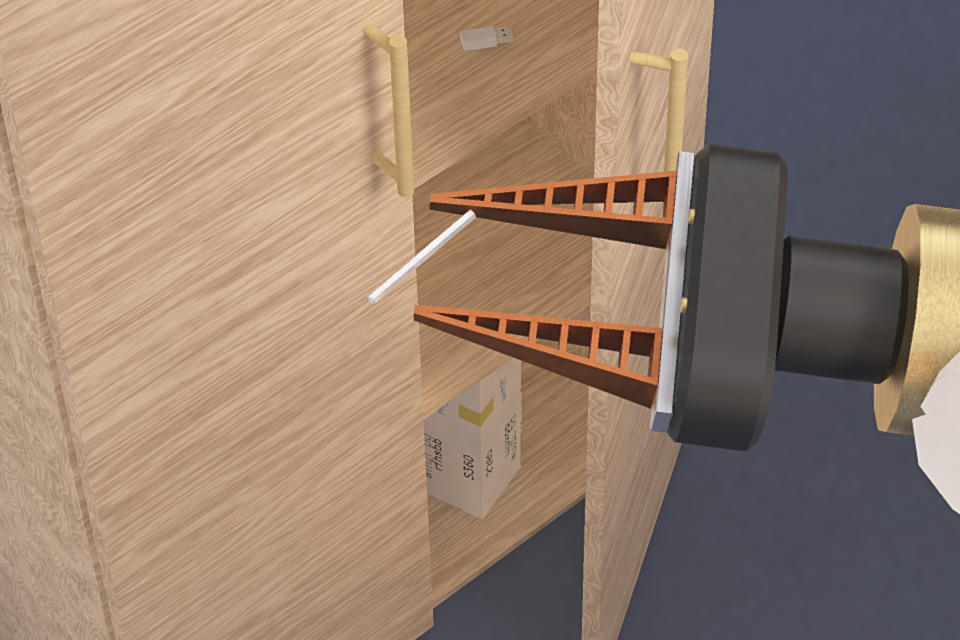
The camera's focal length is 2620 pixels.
Let me know the depth of the spot at x=646, y=169. Answer in a sentence.
The depth is 177 cm.
Let me know the depth of the spot at x=849, y=453. Tell me briefly.
229 cm from the camera.
From the camera's viewpoint, is the spot at x=859, y=169 closer in than the spot at x=107, y=358?
No
Judging from the image, how far is the spot at x=582, y=469 from the spot at x=372, y=146? Tell me briefly.
roughly 63 cm
